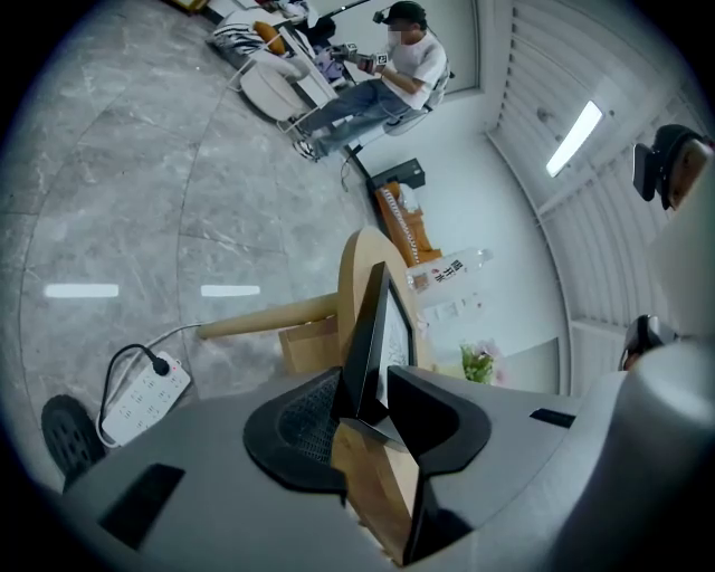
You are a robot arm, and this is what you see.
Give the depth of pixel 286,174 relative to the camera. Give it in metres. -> Approx. 0.806m.
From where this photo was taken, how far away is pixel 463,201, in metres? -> Approx. 2.519m.
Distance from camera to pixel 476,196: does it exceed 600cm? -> No.
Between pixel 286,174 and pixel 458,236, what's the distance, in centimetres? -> Approx. 273.5cm.
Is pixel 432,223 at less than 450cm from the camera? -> Yes.
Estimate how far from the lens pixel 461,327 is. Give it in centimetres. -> Approx. 255.6cm.
